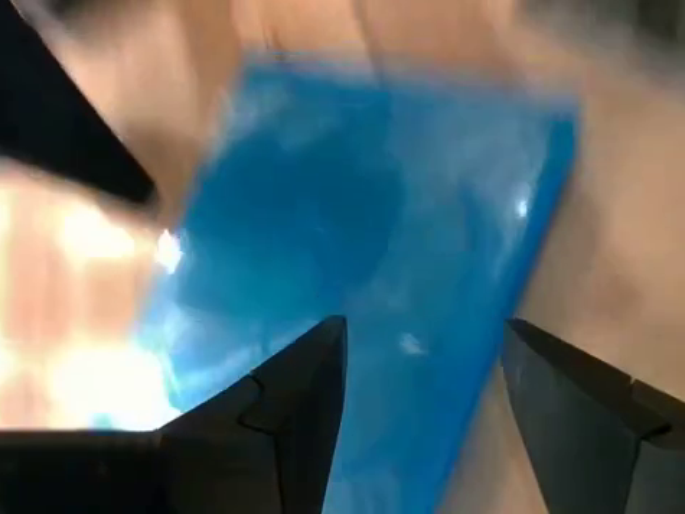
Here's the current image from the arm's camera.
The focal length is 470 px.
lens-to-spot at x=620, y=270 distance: 0.108 meters.
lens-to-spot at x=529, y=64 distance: 0.133 meters.
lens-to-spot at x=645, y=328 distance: 0.103 meters.
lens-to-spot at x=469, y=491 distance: 0.117 meters.
